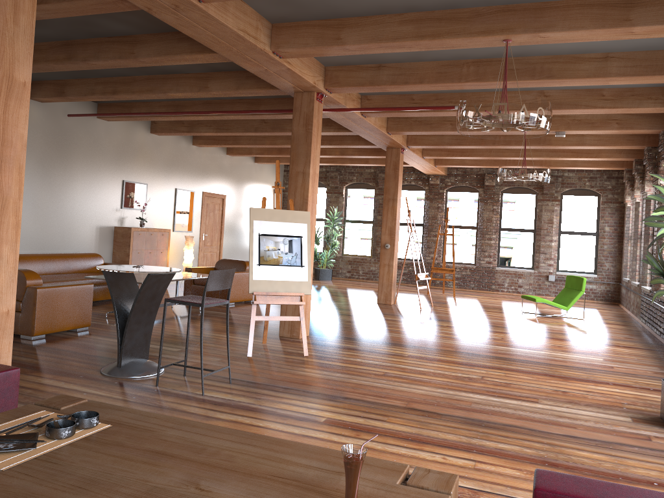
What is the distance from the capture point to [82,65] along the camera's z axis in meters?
6.77

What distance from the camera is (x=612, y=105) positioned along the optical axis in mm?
7292

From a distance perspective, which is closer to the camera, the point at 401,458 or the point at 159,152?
the point at 401,458

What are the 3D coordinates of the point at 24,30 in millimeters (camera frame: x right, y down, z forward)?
(-1729, -1079, 3235)

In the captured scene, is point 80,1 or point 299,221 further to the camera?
point 299,221

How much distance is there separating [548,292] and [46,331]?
12140 mm

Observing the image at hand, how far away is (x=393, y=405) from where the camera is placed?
179 inches

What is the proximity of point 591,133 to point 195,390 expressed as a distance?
7.21m

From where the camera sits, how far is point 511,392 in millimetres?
5174

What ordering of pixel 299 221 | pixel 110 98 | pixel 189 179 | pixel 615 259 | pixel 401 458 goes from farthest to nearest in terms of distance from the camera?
pixel 615 259
pixel 189 179
pixel 110 98
pixel 299 221
pixel 401 458

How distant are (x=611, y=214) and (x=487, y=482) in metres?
12.7

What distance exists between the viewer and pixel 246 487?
175 centimetres

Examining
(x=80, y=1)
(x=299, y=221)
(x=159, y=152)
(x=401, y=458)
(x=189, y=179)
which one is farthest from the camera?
(x=189, y=179)

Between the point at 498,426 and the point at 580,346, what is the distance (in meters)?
4.20

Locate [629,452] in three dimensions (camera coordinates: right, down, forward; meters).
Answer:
(1.98, 1.53, 3.83)

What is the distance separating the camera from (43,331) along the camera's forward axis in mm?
6210

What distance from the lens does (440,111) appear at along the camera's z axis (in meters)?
8.06

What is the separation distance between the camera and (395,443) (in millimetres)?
3732

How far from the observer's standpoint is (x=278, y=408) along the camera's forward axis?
4313 mm

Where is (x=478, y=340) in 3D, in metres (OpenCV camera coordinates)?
(1.99, 1.60, 7.83)

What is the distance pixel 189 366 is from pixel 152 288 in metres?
0.77

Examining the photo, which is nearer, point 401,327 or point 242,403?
point 242,403

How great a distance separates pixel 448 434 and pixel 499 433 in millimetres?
385
